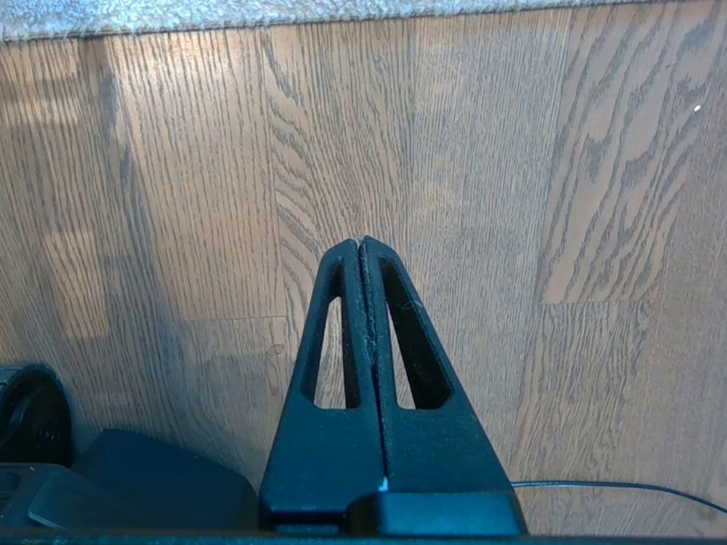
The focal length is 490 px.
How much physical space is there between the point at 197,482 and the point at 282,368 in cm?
14.7

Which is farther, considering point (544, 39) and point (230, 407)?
point (230, 407)

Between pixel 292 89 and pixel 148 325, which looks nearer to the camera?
pixel 292 89

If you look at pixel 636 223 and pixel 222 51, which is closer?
pixel 222 51

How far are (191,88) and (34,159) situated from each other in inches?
6.23

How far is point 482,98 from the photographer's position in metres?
0.419

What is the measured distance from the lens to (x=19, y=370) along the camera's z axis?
439 millimetres

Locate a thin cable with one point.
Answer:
[627, 485]

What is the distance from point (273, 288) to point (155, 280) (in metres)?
0.117

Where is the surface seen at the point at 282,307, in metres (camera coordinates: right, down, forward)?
(-0.082, 0.036, 0.484)

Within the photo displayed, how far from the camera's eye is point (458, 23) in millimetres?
394

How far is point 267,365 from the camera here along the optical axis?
509 millimetres

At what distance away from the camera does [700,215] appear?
1.579 feet

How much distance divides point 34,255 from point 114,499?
24.5 cm

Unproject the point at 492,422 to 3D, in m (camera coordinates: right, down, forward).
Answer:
(0.141, 0.167, 0.555)

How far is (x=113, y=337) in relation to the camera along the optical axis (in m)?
0.486

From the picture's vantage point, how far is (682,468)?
608mm

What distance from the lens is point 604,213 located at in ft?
1.537
